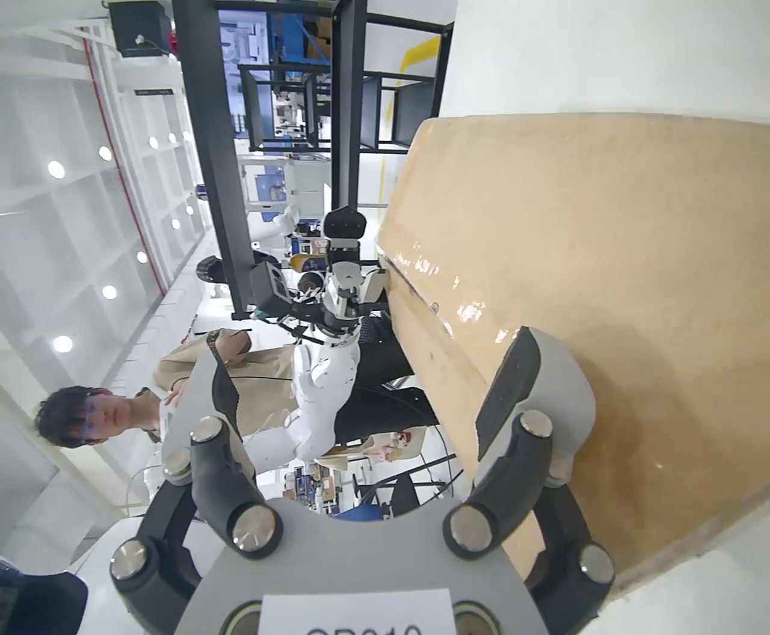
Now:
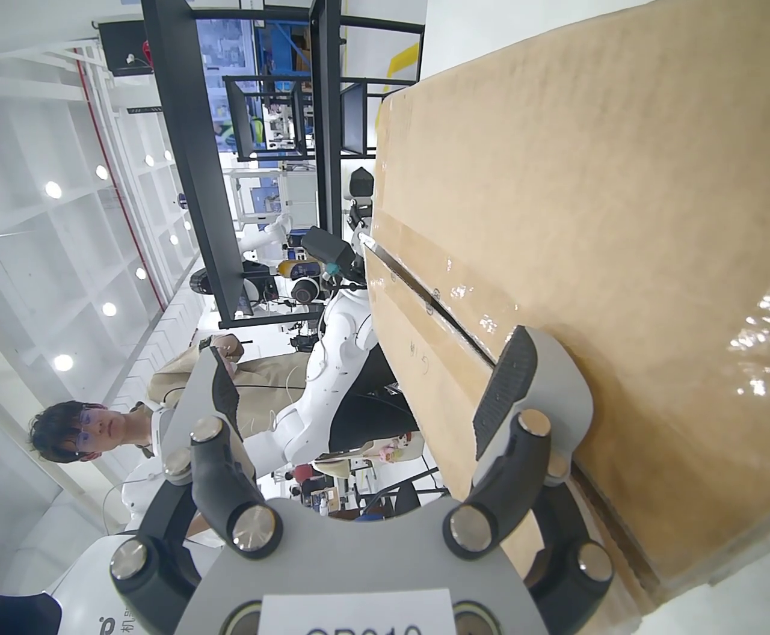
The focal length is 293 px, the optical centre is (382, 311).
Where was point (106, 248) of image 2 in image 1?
[108, 230]
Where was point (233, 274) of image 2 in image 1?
[245, 266]
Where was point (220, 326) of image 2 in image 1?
[233, 317]
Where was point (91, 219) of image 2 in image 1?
[94, 201]
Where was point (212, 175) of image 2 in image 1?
[229, 168]
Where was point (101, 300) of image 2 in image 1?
[101, 283]
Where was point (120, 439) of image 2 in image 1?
[126, 425]
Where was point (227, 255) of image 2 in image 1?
[240, 246]
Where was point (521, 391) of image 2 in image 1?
on the gripper
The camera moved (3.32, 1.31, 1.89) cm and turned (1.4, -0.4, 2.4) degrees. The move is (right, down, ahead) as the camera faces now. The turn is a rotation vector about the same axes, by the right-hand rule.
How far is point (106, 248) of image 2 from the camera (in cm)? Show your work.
In image 1: (108, 230)
Lens distortion: too large to triangulate
Depth ≈ 410.0 cm
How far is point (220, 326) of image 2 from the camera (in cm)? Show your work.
In image 1: (233, 317)
Lens distortion: small
Corrected for the turn = (233, 317) rotated by (-1.4, 0.4, -2.4) degrees = (236, 330)
Shift in x = 236 - 220 = 16 px
Pixels from centre = 236 - 382 = -146 px
Depth = (focal length · move right - pixels from centre · move ahead) / shift = (293 · 3.32 - (-146) · 1.89) / 16 = (972.76 - (-275.94)) / 16 = 1248.7 / 16 = 78.0 cm
